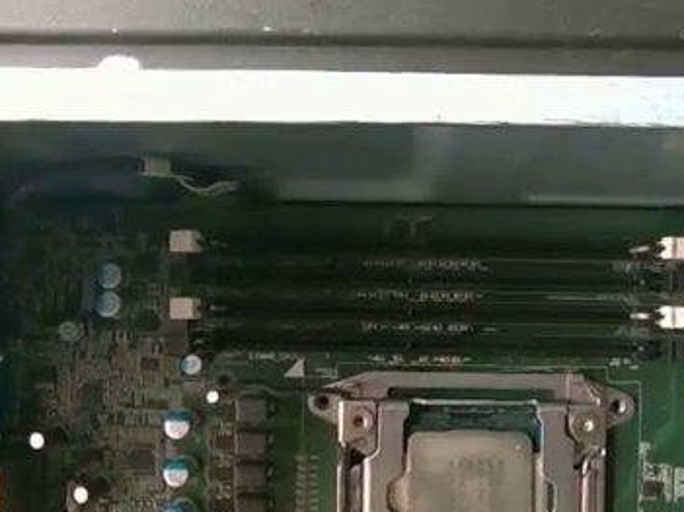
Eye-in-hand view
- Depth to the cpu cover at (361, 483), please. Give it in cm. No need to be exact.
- 24 cm
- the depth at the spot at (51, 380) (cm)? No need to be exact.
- 25 cm
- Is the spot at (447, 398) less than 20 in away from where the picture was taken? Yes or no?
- yes
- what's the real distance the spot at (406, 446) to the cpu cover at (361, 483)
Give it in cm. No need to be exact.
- 2 cm
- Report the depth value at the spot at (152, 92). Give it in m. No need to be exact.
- 0.10 m
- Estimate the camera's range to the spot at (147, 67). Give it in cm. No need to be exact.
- 10 cm
